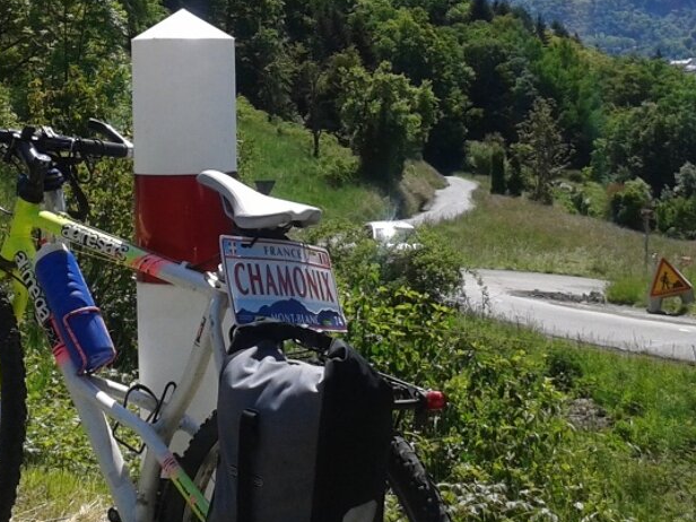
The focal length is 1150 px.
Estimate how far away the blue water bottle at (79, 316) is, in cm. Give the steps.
Edge pixels: (42, 246), (99, 370)
Actual size: about 34.4 cm
Size in the image = sqrt((99 - 42)^2 + (370 - 246)^2) = 136 px
Distance from the camera = focal length * actual size / size in the image = 1150 * 34.4 / 136 = 290.9 cm
